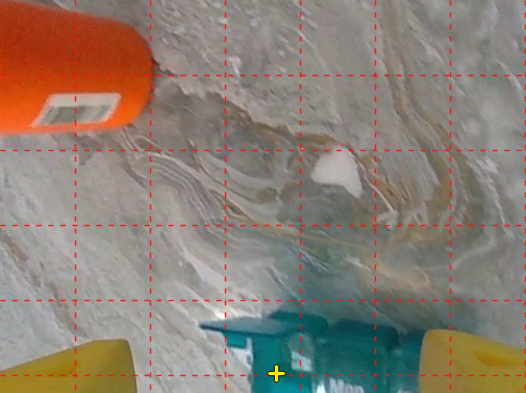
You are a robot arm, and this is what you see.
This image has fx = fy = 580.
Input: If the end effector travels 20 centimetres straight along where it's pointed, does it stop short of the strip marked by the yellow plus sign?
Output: nope
